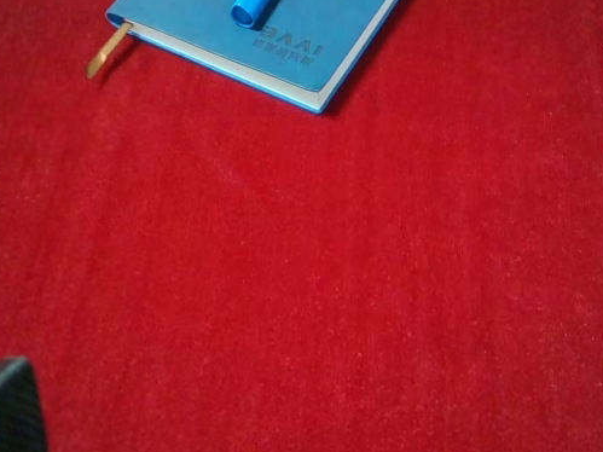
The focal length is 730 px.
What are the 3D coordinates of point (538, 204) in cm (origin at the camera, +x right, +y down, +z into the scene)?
(13.3, -1.2, 41.2)

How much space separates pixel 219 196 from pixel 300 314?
92 mm

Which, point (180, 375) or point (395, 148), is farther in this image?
point (395, 148)

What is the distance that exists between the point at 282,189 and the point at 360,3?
0.136m

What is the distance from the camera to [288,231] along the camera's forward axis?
415 mm

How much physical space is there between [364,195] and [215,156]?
3.72 inches

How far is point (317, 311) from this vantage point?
1.264 feet

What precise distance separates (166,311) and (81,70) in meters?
0.191

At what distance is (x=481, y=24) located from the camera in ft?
1.589

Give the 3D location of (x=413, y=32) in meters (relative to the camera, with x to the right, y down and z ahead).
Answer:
(0.074, -0.128, 0.485)

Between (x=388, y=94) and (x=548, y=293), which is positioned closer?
(x=548, y=293)

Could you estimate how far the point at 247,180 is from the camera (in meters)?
0.436

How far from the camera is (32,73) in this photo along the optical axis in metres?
0.490

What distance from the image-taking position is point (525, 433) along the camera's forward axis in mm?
340

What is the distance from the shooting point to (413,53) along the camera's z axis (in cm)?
47.6

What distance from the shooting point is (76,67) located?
490mm

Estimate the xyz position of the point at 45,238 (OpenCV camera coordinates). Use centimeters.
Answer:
(-14.6, 0.7, 42.5)

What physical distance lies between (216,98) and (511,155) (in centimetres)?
18.6

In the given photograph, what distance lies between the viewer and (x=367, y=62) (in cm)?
47.4

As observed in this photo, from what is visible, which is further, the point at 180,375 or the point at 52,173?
the point at 52,173

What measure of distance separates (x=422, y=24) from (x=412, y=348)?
0.753 ft
